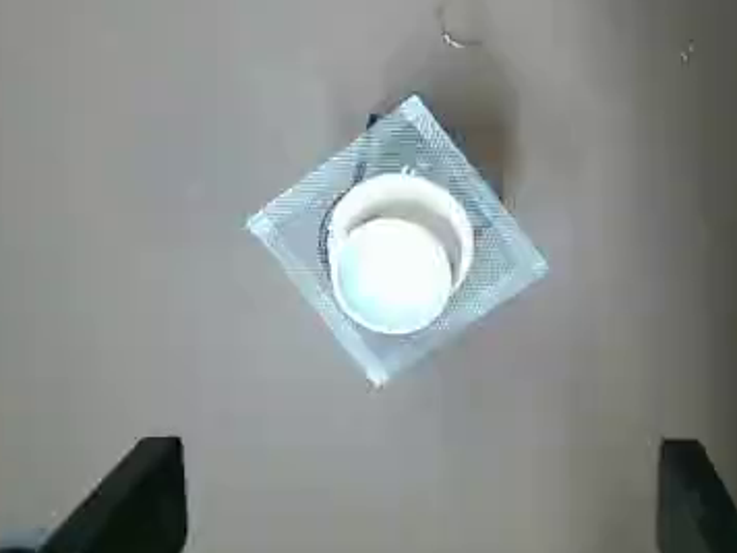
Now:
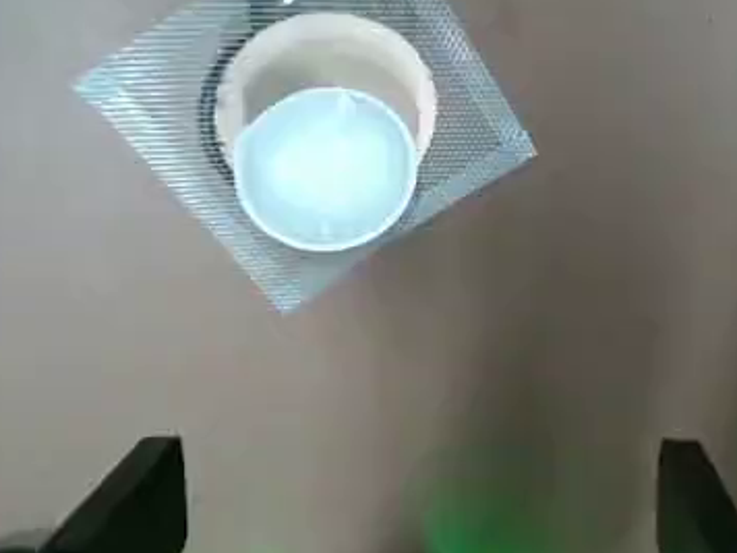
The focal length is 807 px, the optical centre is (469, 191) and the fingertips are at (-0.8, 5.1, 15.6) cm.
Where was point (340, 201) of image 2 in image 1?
[401, 299]
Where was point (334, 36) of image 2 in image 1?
[400, 189]
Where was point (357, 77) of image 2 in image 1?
[414, 216]
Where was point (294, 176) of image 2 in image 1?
[370, 280]
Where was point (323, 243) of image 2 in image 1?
[391, 327]
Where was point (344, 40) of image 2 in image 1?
[406, 192]
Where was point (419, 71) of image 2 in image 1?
[458, 214]
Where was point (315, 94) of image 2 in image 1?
[382, 223]
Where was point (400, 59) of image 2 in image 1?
[444, 205]
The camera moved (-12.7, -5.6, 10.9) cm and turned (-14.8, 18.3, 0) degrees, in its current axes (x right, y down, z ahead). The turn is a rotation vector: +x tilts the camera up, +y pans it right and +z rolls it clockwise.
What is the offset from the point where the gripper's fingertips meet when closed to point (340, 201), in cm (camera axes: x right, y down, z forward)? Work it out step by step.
Match in image 1: (401, 299)
Lens distortion: small
With the camera's turn undone = (401, 299) rotated by (14.8, -18.3, 0) degrees = (123, 88)
Shift in x = 123 - 340 = -217 px
Pixels from centre = 123 - 469 = -346 px
Depth = (focal length * move right - pixels from centre * move ahead) / shift = (807 * (-12.7) - (-346) * 10.9) / (-217) = (-10248.9 - (-3771.4)) / (-217) = -6477.5 / (-217) = 29.9 cm
Right of the camera = (x - centre x) * depth / focal length = (340 - 469) * 29.9 / 807 = -4.8 cm
Down from the camera = (y - centre y) * depth / focal length = (201 - 191) * 29.9 / 807 = 0.4 cm
From the fingertips = (right, down, depth) - fingertips = (-4.8, 0.4, 29.9) - (-0.8, 5.1, 15.6) = (-4.0, -4.7, 14.3) cm
If I closed now, would that point be between the fingertips? no
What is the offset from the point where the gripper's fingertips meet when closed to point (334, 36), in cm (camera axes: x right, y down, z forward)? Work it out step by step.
Match in image 1: (400, 189)
Lens distortion: small
With the camera's turn undone = (400, 189) rotated by (14.8, -18.3, 0) degrees = (114, -36)
Shift in x = 114 - 334 = -220 px
Pixels from centre = 114 - 469 = -355 px
Depth = (focal length * move right - pixels from centre * move ahead) / shift = (807 * (-12.7) - (-355) * 10.9) / (-220) = (-10248.9 - (-3869.5)) / (-220) = -6379.4 / (-220) = 29.0 cm
Right of the camera = (x - centre x) * depth / focal length = (334 - 469) * 29.0 / 807 = -4.9 cm
Down from the camera = (y - centre y) * depth / focal length = (36 - 191) * 29.0 / 807 = -5.6 cm
From the fingertips = (right, down, depth) - fingertips = (-4.9, -5.6, 29.0) - (-0.8, 5.1, 15.6) = (-4.1, -10.7, 13.4) cm
If I closed now, would that point be between the fingertips? no
